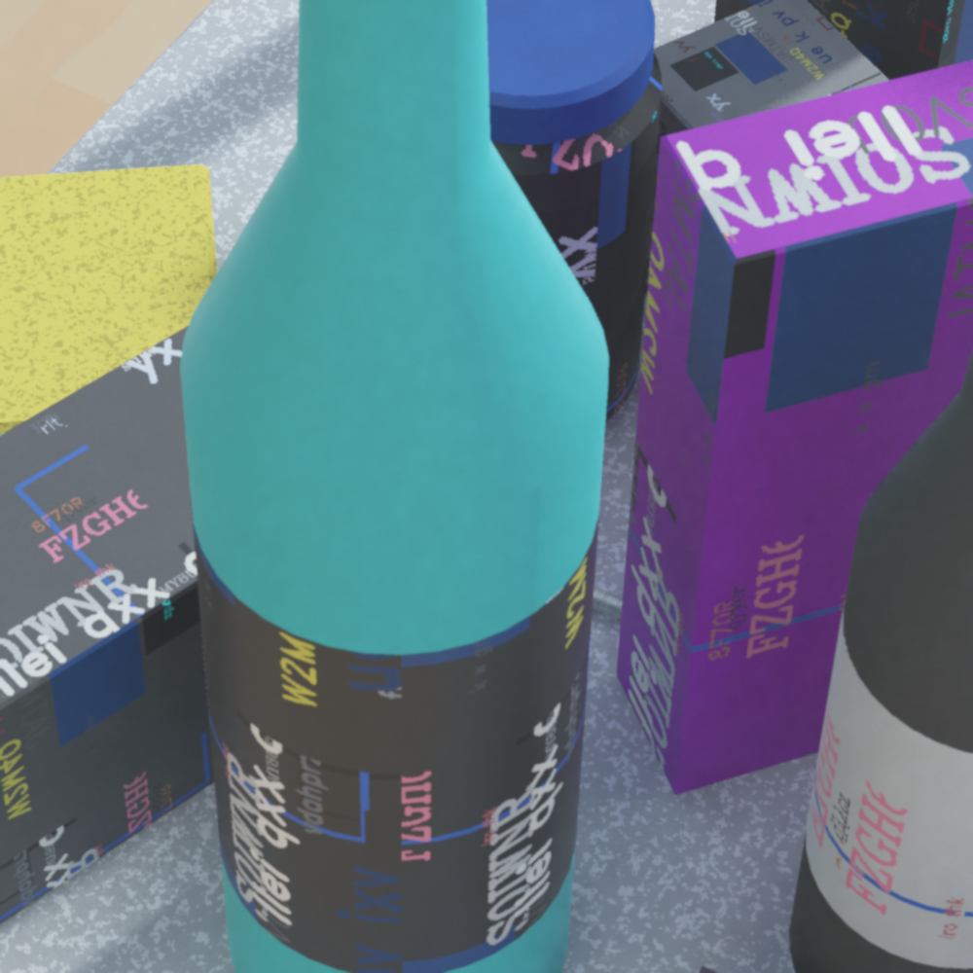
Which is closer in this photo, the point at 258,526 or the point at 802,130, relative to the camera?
the point at 258,526

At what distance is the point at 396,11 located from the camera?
481 mm

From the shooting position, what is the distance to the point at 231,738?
615mm

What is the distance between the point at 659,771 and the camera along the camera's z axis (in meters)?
0.733

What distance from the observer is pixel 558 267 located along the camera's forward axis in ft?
1.795

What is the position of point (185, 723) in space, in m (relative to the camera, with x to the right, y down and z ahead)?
(-0.067, 0.052, 0.703)

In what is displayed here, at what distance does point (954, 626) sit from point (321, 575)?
0.384 feet

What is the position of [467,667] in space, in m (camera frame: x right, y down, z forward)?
(-0.003, 0.033, 0.573)

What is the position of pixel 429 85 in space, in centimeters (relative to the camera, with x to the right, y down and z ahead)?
(-0.9, -6.2, 49.4)

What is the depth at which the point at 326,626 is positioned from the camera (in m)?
0.562

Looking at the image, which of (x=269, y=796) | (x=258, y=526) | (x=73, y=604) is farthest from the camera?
(x=73, y=604)

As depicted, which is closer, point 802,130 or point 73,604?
point 802,130

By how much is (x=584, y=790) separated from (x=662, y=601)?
57mm

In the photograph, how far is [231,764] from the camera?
0.622 m

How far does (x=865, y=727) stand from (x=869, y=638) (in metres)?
0.024

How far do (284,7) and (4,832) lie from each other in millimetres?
307

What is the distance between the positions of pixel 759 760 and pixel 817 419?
11.8cm

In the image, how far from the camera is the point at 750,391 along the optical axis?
2.049 ft

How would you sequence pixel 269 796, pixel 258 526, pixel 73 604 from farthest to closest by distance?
pixel 73 604 → pixel 269 796 → pixel 258 526

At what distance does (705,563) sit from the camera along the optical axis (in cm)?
66.3

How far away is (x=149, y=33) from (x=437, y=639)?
55.54 inches

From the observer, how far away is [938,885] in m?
0.632
